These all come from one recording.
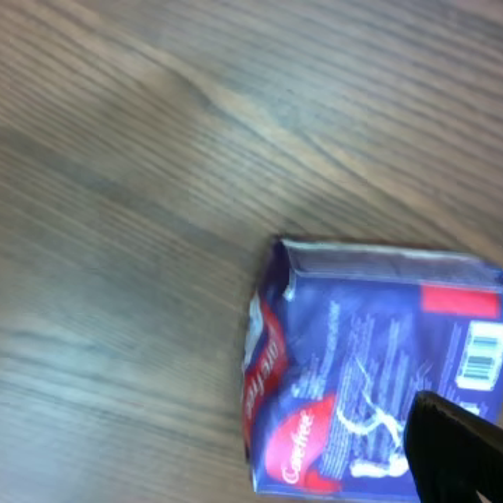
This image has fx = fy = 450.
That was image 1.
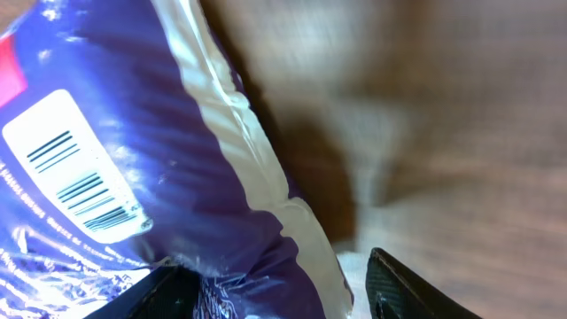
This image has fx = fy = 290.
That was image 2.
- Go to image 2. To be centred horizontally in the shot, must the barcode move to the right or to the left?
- Right.
